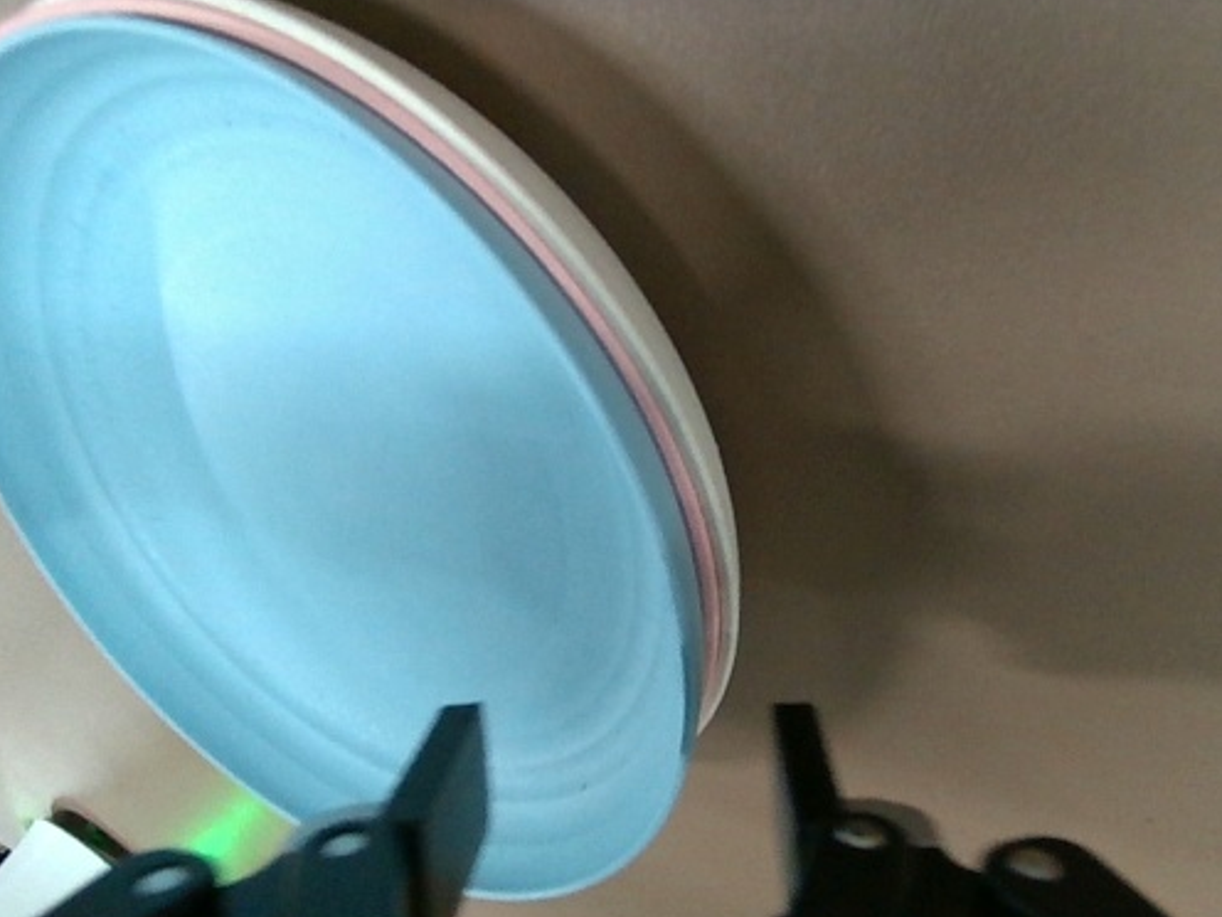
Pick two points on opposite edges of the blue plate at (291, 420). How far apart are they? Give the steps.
True span ≈ 19.1 cm
Edge pixels: (3, 25), (667, 822)
Span in pixels = √((667 − 3)² + (822 − 25)²) = 1037 px
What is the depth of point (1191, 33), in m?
0.12
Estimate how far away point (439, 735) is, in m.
0.14
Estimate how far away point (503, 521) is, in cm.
20.6
